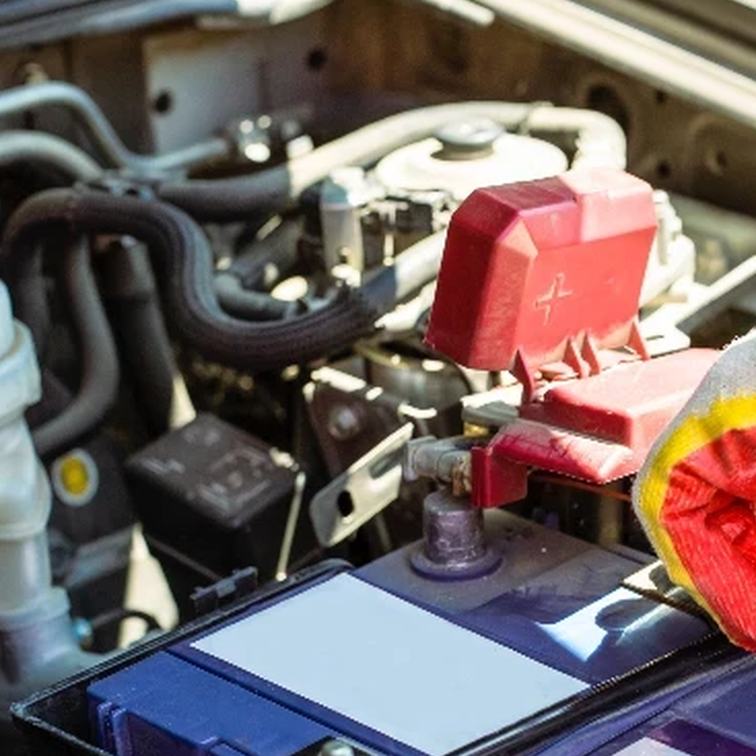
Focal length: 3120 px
The estimated depth of the red terminal cover at (588, 427) from the camera is 851 millimetres.
